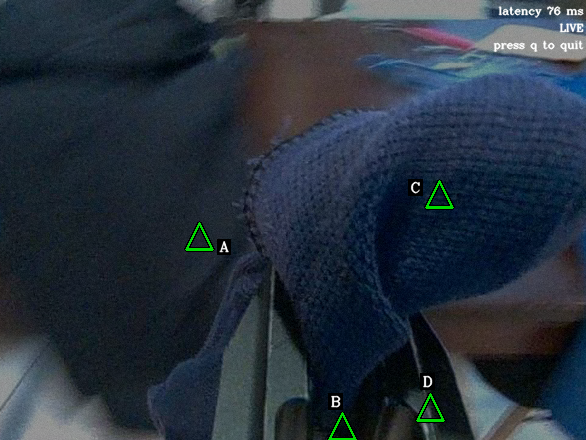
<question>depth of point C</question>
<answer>~0.062 m.</answer>
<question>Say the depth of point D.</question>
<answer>~0.067 m.</answer>
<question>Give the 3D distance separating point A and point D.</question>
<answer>~0.235 m.</answer>
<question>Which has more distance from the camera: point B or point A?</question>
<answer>Point A.</answer>
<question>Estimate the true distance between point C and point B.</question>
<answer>~0.041 m.</answer>
